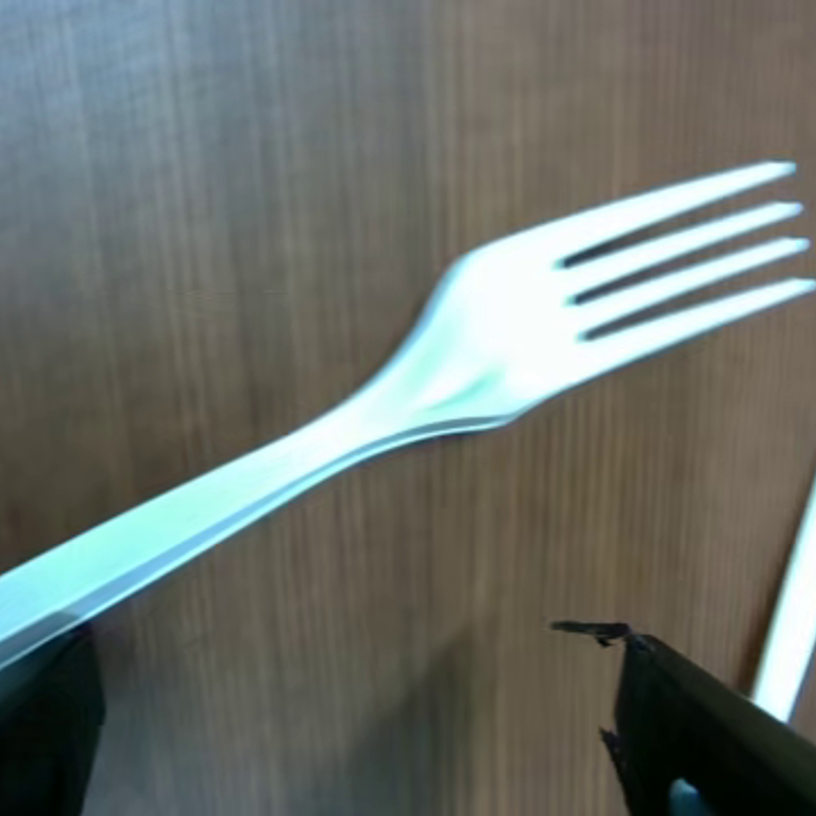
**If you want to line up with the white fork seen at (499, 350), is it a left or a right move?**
right

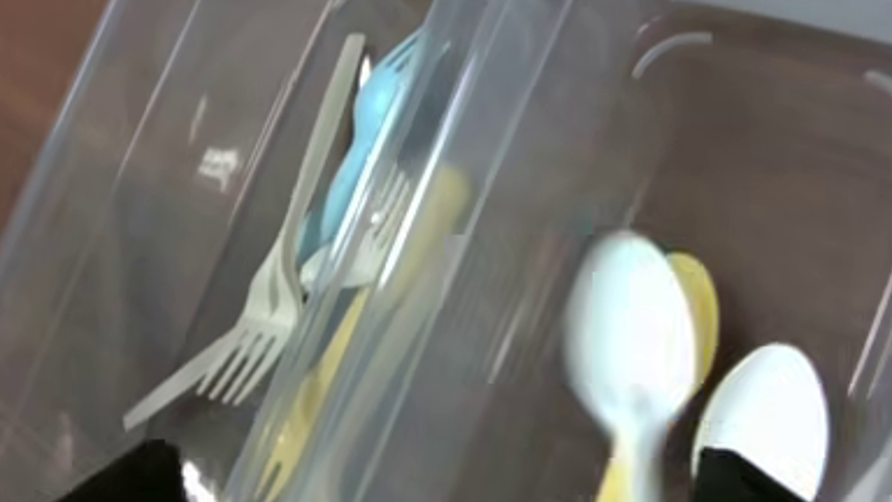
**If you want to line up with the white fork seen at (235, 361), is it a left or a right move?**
left

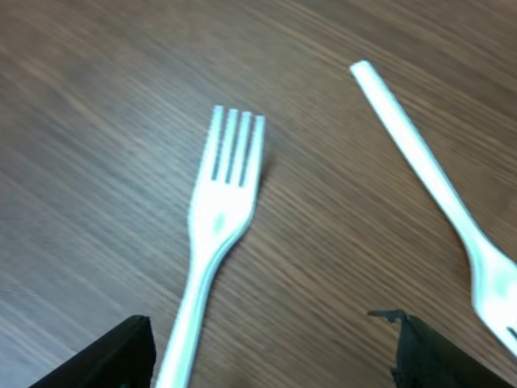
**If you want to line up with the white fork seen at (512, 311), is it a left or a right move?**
right

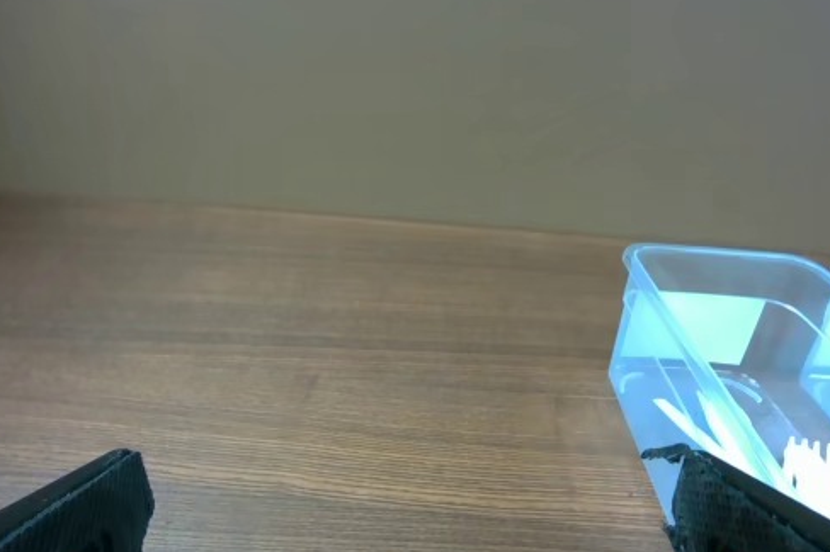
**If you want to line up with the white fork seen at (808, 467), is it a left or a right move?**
right

